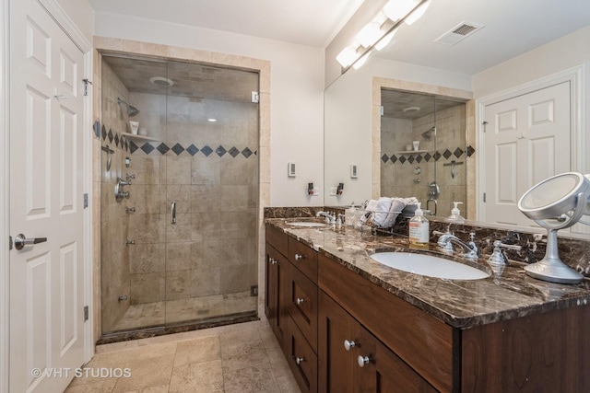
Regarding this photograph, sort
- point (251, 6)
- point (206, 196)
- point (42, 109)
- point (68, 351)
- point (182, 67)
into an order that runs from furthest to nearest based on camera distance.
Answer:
point (206, 196) > point (182, 67) > point (251, 6) > point (68, 351) > point (42, 109)

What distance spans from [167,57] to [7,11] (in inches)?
40.9

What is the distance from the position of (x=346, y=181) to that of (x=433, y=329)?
5.39ft

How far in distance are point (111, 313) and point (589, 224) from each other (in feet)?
9.02

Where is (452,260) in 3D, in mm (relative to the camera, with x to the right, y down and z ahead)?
(577, 237, 966)

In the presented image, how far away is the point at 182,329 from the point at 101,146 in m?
1.51

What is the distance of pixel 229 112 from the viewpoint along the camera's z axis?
2549 mm

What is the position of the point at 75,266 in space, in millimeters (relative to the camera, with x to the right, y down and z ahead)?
(-1329, 423, 1592)

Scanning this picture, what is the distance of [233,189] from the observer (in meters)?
2.58

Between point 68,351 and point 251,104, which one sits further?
point 251,104

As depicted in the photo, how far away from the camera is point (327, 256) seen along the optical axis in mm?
1065

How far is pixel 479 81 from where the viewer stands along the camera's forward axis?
1.10 meters

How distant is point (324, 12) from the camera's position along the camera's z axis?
192 cm

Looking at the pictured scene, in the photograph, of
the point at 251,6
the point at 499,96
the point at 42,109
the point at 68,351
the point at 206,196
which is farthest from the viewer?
the point at 206,196

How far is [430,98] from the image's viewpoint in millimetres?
1355

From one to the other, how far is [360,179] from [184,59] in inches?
65.2

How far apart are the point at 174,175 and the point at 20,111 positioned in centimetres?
143

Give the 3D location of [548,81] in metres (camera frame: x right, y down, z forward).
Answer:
(0.84, -0.38, 0.87)

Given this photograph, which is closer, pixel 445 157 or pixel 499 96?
pixel 499 96

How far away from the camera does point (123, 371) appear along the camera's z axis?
1633 millimetres

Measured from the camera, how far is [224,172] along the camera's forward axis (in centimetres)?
260

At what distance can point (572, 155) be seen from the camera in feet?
2.67

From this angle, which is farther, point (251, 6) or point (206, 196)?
point (206, 196)
